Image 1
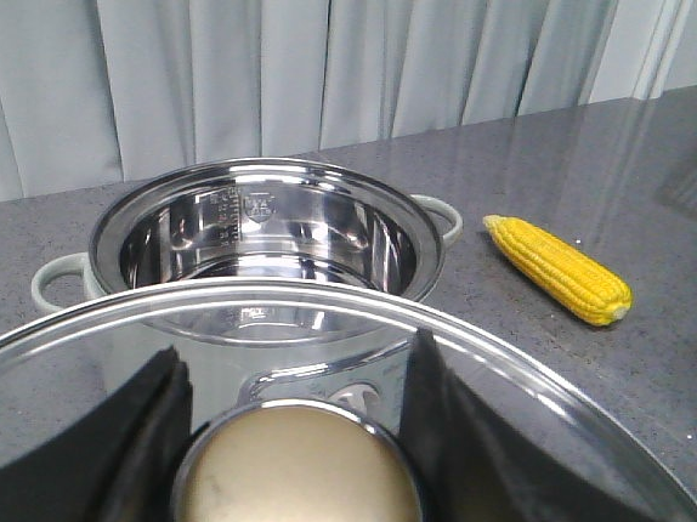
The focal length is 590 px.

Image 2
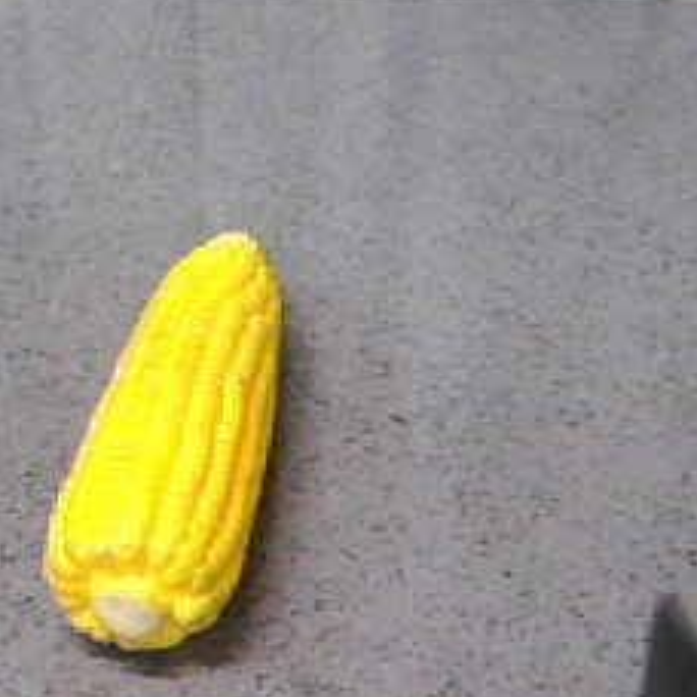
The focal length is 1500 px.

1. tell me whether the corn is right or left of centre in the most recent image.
left
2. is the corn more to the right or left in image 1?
right
